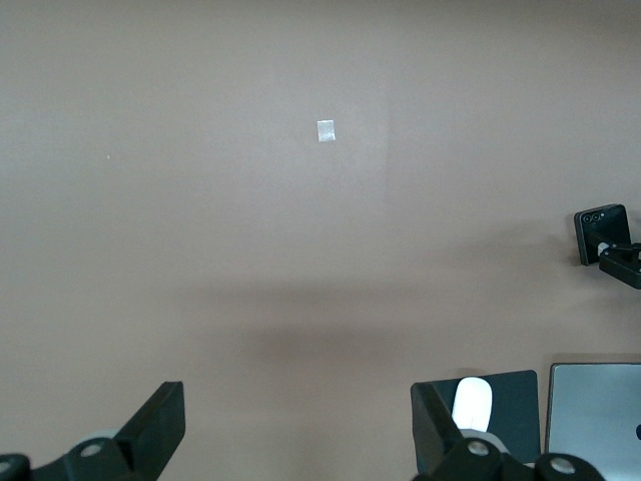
(1) I'd like to know the width of the white mouse.
Solution: 2.4 inches.
(2) How far into the scene is the white mouse, counting from the camera?
Solution: 24.1 inches.
(3) What's the camera depth reading for the silver laptop?
Solution: 24.5 inches.
